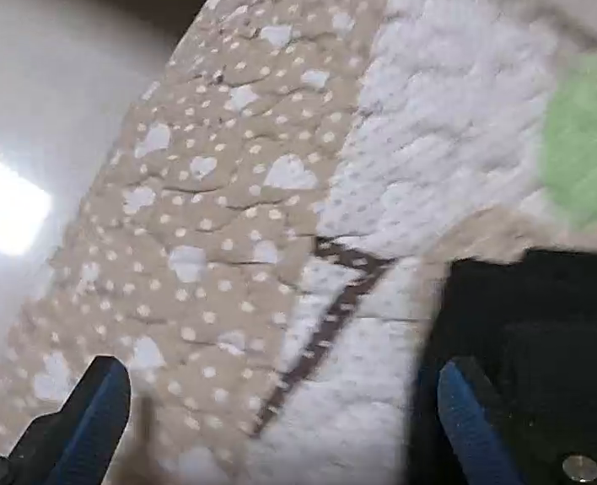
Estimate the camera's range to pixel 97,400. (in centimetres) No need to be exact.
Approximately 10 centimetres.
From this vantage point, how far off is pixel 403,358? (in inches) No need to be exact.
Approximately 6 inches.
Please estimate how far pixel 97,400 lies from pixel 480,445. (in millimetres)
Approximately 78 millimetres.
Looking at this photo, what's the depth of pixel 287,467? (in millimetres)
Approximately 135 millimetres.
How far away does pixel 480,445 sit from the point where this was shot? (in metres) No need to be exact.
Approximately 0.09 metres.
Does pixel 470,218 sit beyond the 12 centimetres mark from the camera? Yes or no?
Yes.
